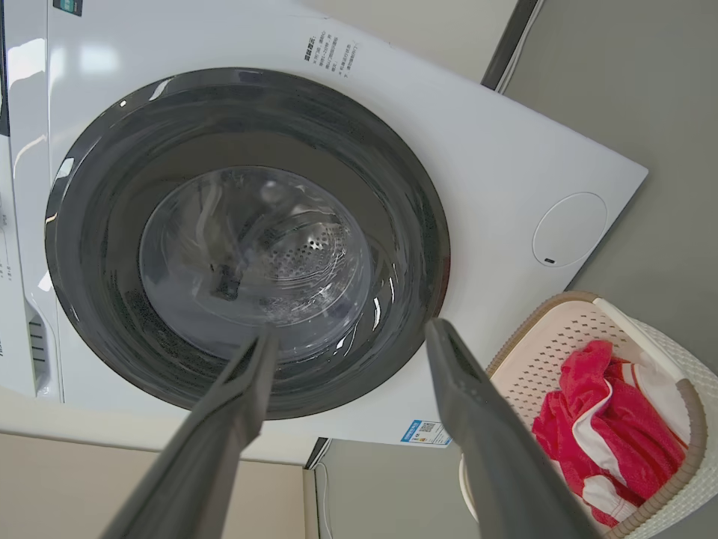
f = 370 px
[request] I'm trying to figure out how much farther back pixel (487, 129) is than pixel (104, 149). Any idea, in centimeters? Leave out the unit.
[reply] 8.4
[request] From the camera's point of view, is pixel (3, 421) more than 47 cm away? Return a boolean.
[reply] true
[request] closer one? pixel (56, 49) / pixel (680, 52)
[reply] pixel (56, 49)
[request] How far is pixel (680, 52) to pixel (104, 149), in centimeters? Leave out the unit.
[reply] 77.4
[request] In the actual world, pixel (487, 129) is how far from pixel (322, 40), in centimeters? Leave out the unit.
[reply] 21.7
[request] distance from camera to pixel (582, 296), in centimeters? Leave out the unit.
[reply] 41.4
